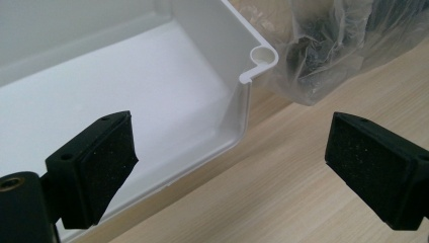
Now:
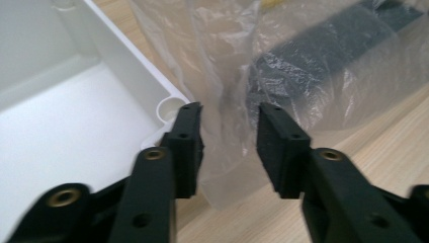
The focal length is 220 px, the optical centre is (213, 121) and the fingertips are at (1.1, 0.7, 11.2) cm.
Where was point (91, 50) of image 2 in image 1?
[168, 8]
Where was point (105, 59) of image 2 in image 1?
[178, 17]
